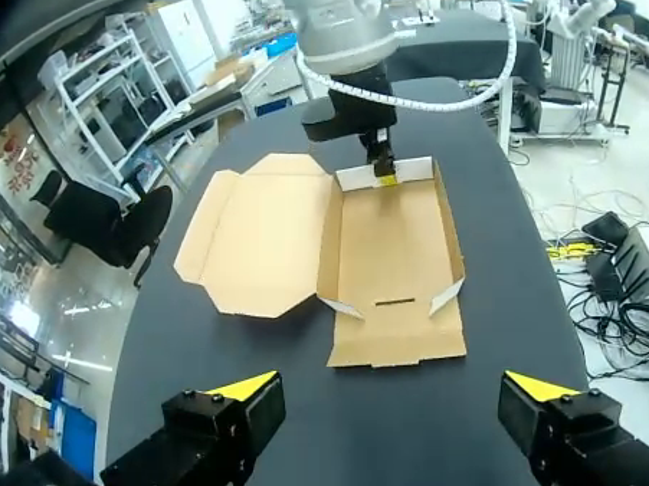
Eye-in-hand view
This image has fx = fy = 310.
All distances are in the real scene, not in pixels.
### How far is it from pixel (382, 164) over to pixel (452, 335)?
about 24.1 centimetres

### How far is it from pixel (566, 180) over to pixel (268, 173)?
about 156.6 centimetres

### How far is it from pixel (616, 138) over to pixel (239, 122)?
about 271.5 centimetres

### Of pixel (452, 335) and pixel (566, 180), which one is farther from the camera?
pixel (566, 180)

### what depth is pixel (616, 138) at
about 127.0 centimetres

